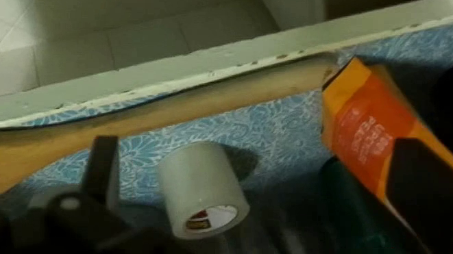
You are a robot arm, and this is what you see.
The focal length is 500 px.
the tape roll near (206, 204) aperture needed: 5.3 centimeters
depth at the tape roll near (206, 204): 33.7 centimeters
